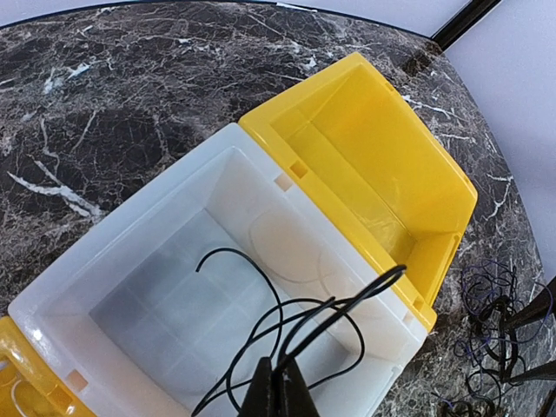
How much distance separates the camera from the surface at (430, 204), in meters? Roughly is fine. 0.21 meters.
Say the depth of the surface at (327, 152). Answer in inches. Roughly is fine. 10 inches.
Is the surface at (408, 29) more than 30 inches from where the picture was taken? No.
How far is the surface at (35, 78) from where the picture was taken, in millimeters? 170 millimeters.
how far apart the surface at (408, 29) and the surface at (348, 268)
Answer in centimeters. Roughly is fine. 54 centimeters.
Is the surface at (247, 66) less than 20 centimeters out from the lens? No.
